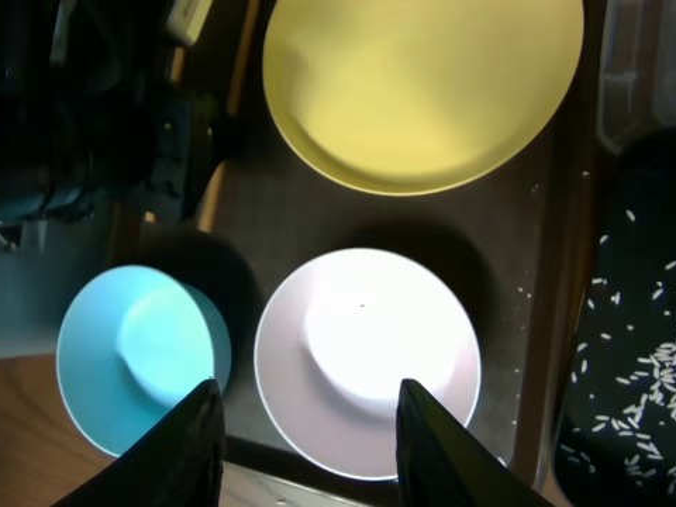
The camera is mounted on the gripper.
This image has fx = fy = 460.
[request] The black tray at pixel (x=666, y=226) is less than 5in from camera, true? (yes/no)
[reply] no
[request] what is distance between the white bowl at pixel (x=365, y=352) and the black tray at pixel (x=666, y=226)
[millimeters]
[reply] 177mm
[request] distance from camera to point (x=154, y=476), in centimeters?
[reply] 5.7cm
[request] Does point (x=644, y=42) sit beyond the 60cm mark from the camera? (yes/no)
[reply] no
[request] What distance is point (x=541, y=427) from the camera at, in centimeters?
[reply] 25.8cm
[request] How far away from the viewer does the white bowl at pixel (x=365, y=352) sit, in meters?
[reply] 0.284m
